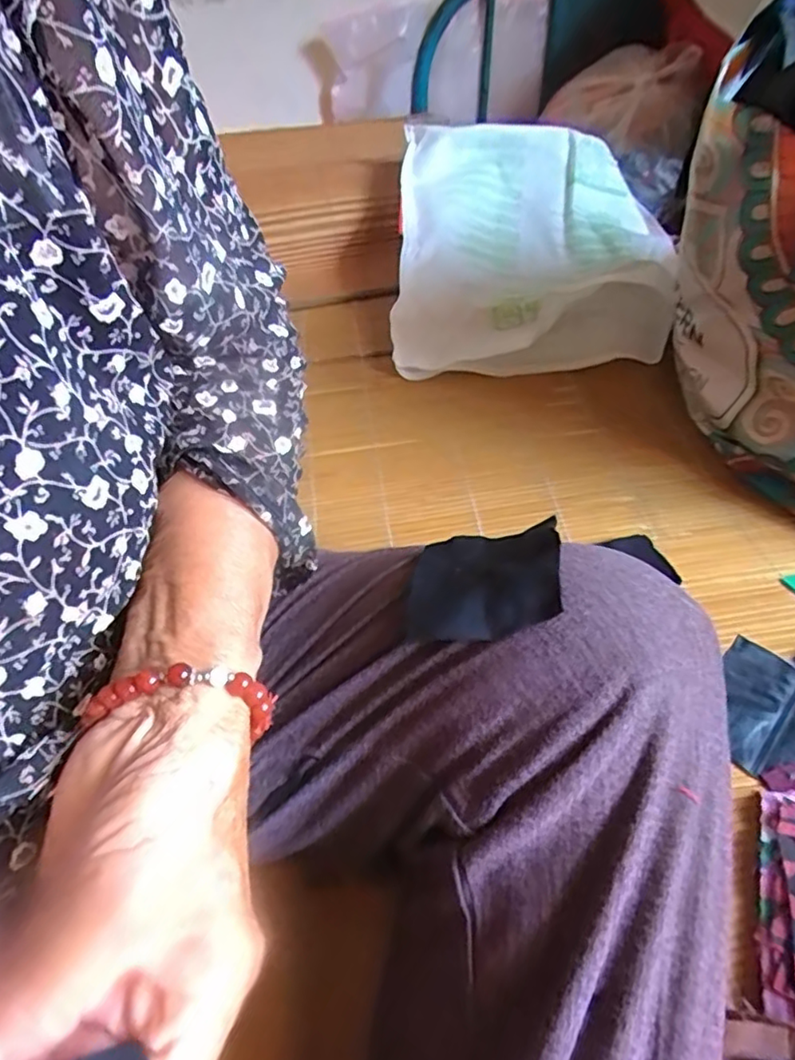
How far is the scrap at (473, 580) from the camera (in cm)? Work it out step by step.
Edge pixels: (403, 605), (559, 573)
Physical span ≈ 6.6 cm
Span in the image = sqrt((559 - 403)^2 + (605 - 573)^2) = 159 px
Focal length ≈ 590 px
Distance from the camera = focal length * physical span / span in the image = 590 * 6.6 / 159 = 24.5 cm
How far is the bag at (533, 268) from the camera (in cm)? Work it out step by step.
Edge pixels: (400, 252), (676, 252)
Physical span ≈ 30.7 cm
Span in the image = 676 - 400 = 276 px
Distance from the camera = focal length * physical span / span in the image = 590 * 30.7 / 276 = 65.6 cm
